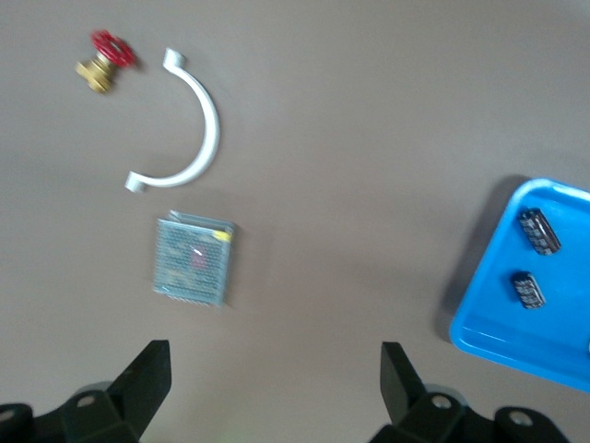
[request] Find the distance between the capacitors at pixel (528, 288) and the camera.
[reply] 0.490 m.
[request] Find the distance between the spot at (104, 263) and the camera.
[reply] 0.558 m.
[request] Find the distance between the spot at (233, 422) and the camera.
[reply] 0.608 m.
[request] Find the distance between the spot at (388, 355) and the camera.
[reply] 0.137 m.
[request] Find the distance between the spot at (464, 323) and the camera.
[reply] 0.538 m.
